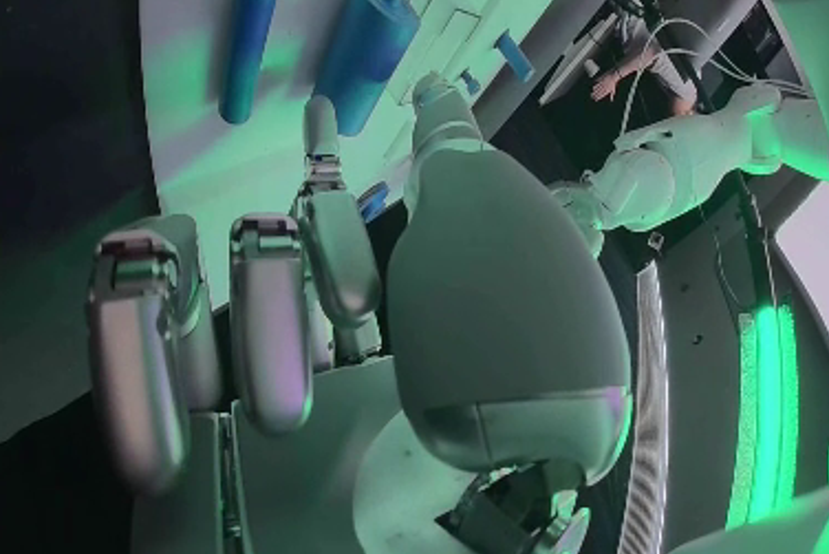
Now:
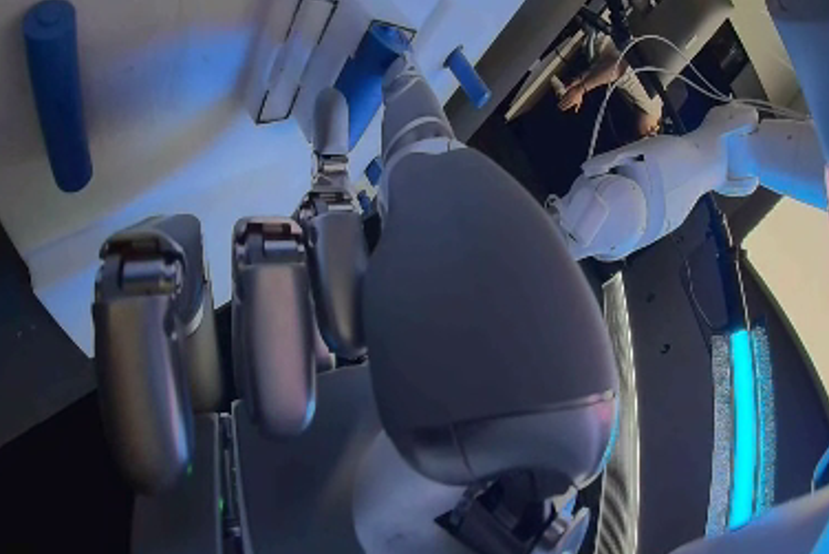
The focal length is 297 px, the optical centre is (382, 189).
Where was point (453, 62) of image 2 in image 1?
[501, 43]
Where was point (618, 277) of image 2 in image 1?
[652, 264]
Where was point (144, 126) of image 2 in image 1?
[282, 82]
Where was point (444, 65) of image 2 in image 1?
[493, 46]
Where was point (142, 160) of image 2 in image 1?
[273, 110]
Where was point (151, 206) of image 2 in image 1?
[267, 154]
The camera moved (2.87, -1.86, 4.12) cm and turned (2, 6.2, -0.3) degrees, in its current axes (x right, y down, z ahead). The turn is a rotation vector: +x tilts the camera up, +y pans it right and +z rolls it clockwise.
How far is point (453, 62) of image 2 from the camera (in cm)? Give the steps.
Same point in image 1: (501, 43)
Lens distortion: too large to triangulate
Estimated depth ≈ 23.1 cm
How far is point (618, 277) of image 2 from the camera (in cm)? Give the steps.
Same point in image 1: (652, 264)
Lens distortion: too large to triangulate
Estimated depth ≈ 253.8 cm
